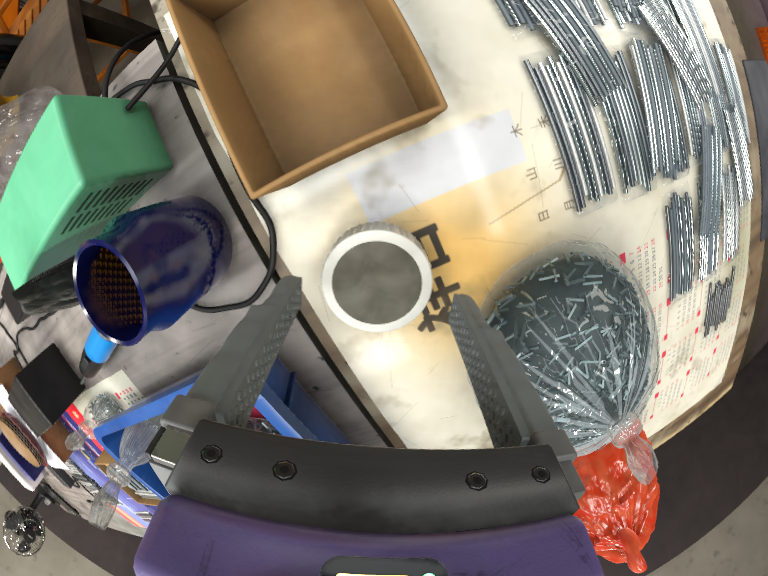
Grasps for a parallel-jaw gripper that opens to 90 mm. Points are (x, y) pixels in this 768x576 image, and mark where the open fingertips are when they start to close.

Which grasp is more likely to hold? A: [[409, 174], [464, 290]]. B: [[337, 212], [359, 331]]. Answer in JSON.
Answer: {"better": "B", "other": "misses"}

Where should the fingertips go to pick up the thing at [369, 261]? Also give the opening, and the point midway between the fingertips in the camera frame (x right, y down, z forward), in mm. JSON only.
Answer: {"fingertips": [[308, 271], [446, 275]], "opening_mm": 90, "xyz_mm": [-4, -9, 202]}

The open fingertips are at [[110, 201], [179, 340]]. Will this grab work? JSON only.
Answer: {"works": true}

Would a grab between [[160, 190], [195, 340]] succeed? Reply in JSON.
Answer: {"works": false, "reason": "slips"}

